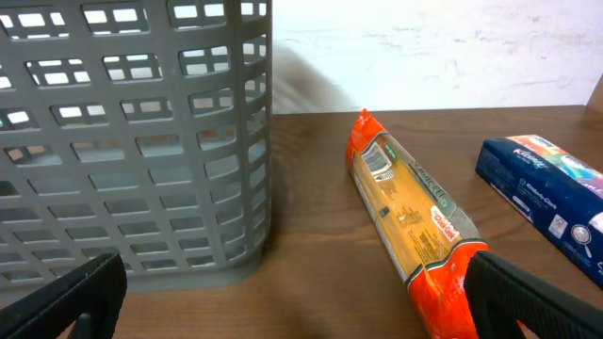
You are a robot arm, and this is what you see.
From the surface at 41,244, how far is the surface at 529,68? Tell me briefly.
Roughly 29.7 inches.
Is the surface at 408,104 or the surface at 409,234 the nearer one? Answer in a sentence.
The surface at 409,234 sits closer.
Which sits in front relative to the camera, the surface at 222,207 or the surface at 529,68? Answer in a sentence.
The surface at 222,207 is in front.
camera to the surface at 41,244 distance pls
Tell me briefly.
Roughly 9.0 inches.
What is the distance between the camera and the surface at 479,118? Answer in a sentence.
I'd say 22.6 inches.
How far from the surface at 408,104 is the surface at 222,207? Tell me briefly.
Roughly 19.6 inches.
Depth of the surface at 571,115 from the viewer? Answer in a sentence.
The camera is 22.2 inches from the surface at 571,115.
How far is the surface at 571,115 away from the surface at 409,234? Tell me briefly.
About 20.7 inches.
